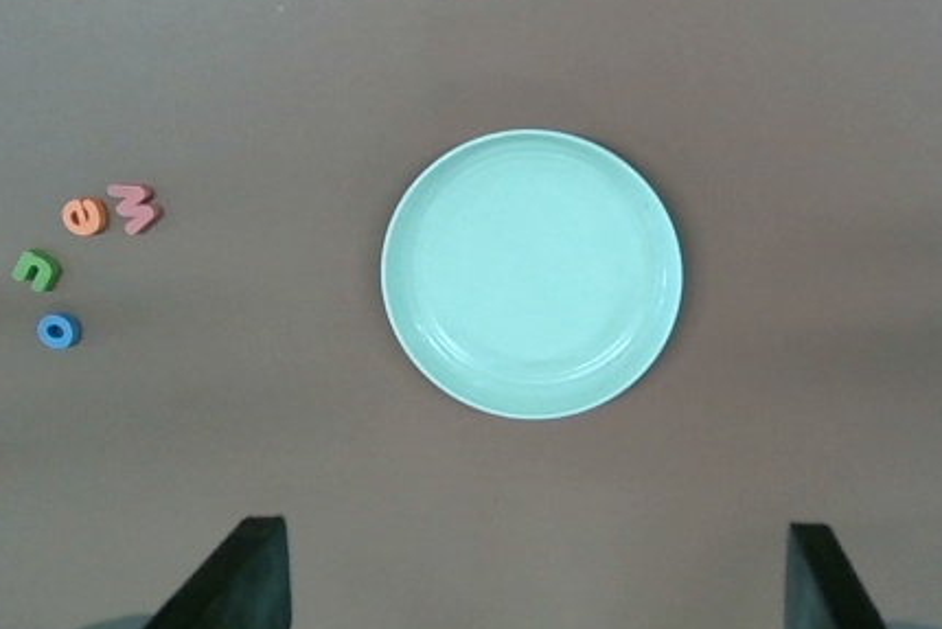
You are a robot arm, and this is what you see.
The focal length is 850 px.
Guess how far the green plate is from the lens. Use centimeters. A rough figure will do. Just the number. 58
How much is the width of the green plate in centimeters? A rough figure will do. Just the number. 20
